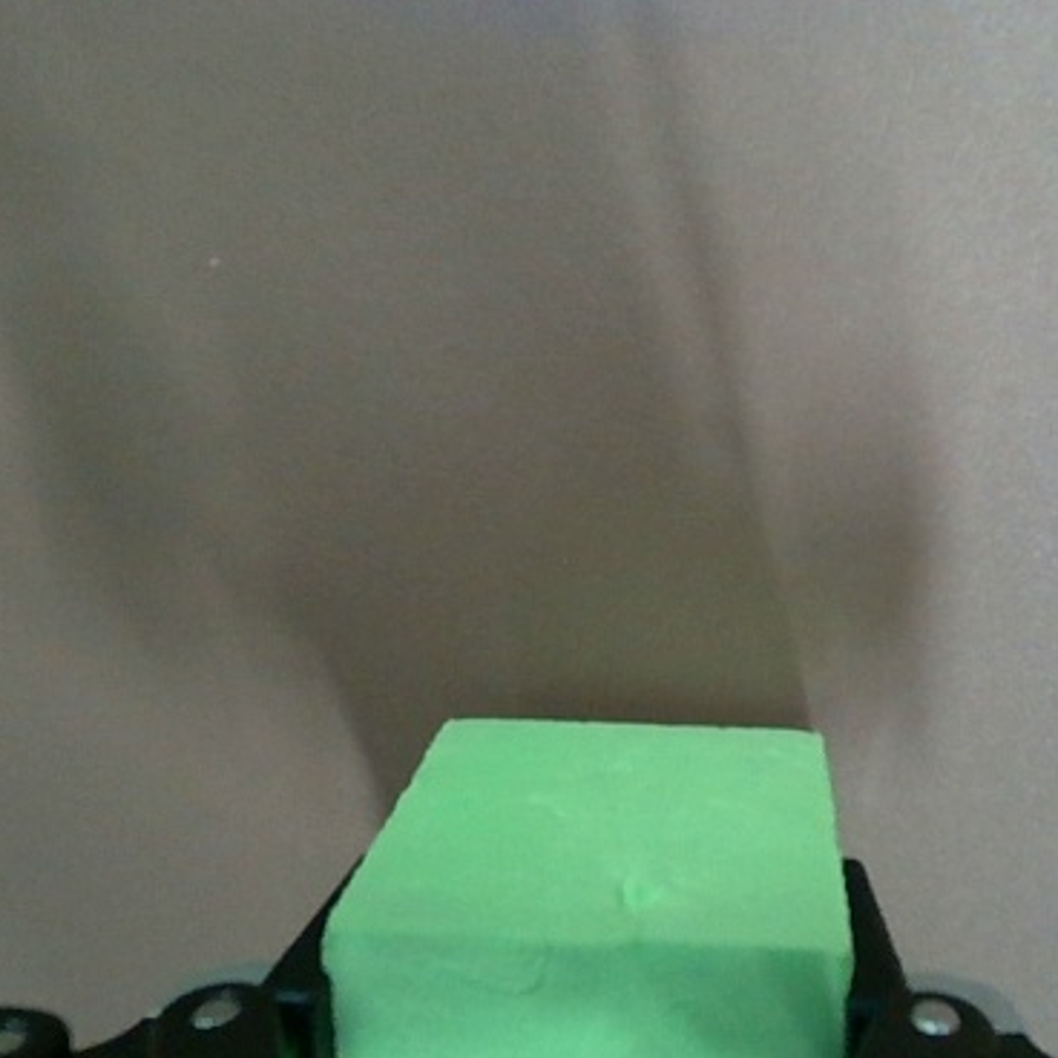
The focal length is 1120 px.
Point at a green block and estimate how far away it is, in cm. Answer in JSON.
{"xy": [590, 961], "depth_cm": 11.9}
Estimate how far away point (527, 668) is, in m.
0.18
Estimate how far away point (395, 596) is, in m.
0.19
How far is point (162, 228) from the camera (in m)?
0.18
